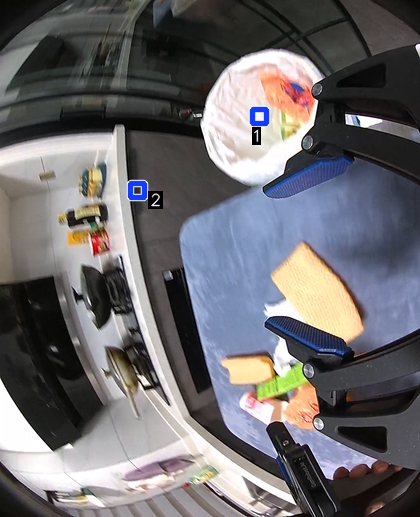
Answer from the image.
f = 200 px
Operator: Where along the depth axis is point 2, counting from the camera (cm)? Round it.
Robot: From the lens, point 2 is about 70 centimeters away.
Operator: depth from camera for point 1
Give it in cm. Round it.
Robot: As far as I can tell, point 1 is 38 centimeters from the camera.
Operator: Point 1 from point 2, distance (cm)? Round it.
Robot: The estimated distance from point 2 to point 1 is 52 centimeters.
